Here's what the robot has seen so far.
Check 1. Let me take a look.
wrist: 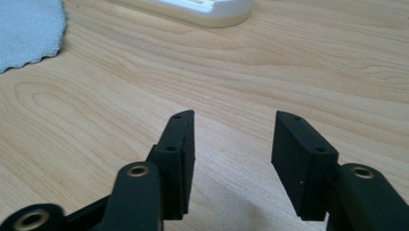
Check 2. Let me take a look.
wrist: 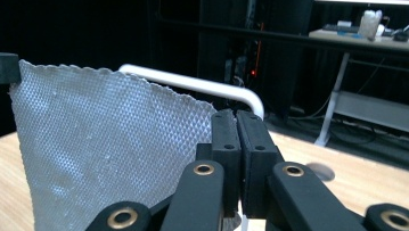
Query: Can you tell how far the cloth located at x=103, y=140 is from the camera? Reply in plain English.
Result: Somewhere near 18.0cm.
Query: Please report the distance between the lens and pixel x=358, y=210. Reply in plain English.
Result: Close to 33.1cm.
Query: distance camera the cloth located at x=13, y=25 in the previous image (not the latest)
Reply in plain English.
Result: Estimated at 25.1cm.
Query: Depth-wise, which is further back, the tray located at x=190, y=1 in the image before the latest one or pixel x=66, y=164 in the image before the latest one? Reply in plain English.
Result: Farther: the tray located at x=190, y=1 in the image before the latest one
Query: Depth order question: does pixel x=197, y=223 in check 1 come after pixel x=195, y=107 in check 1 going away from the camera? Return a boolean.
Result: False
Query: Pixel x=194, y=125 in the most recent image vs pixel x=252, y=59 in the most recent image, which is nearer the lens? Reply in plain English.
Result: It looks like pixel x=194, y=125 in the most recent image is nearer.
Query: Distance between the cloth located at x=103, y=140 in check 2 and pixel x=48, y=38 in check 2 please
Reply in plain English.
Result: Best guess: 121.3cm.
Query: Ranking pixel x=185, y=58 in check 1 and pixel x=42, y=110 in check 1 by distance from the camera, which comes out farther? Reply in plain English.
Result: Pixel x=185, y=58 in check 1 is further away.
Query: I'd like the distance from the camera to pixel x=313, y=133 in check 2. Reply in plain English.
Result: Around 177.8cm.
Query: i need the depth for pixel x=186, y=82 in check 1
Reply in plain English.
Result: About 18.5cm from the camera.
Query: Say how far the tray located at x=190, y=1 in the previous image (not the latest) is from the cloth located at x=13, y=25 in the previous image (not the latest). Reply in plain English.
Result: Straight line: 17.5cm.
